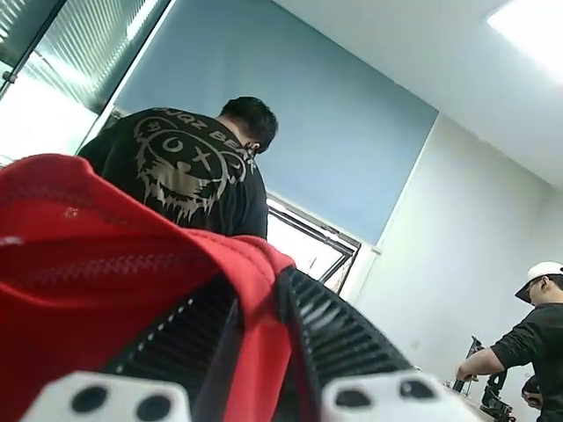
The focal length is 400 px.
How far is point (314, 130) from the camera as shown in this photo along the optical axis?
2.378m

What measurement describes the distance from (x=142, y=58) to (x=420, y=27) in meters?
1.489

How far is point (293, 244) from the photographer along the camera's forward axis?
7.708 ft

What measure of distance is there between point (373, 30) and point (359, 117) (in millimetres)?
487

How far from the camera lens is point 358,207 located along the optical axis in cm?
243.2

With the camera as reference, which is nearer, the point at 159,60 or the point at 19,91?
the point at 19,91

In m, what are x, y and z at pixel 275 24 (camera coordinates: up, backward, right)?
(1.104, -2.345, -0.086)

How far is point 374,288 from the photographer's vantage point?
2.463 metres

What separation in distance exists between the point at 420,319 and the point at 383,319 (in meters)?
0.256

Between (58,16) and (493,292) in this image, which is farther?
(493,292)

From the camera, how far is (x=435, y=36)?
208.4 cm

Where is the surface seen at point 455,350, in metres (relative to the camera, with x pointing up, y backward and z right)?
(-0.897, -2.568, 1.062)

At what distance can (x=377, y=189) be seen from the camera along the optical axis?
2.468 m

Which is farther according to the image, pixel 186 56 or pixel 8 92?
pixel 186 56

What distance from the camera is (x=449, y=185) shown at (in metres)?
2.612

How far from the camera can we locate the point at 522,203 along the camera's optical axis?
2.730 metres

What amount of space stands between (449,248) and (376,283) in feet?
1.836

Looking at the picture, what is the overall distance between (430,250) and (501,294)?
23.69 inches

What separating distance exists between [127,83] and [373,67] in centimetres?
145.2

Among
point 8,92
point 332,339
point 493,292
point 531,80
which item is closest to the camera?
point 332,339

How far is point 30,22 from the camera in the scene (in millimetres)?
1489

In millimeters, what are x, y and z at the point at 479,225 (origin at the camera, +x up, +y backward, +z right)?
(-94, -2654, 1262)

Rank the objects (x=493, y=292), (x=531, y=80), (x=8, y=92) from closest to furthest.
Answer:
1. (x=8, y=92)
2. (x=531, y=80)
3. (x=493, y=292)
